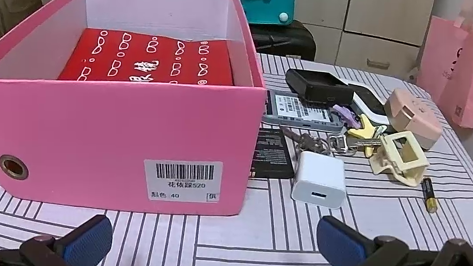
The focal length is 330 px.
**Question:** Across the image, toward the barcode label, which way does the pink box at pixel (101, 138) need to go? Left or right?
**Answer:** right

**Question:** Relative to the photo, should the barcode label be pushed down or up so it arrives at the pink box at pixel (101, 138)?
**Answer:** up

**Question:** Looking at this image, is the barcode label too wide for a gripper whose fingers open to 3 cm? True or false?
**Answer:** true

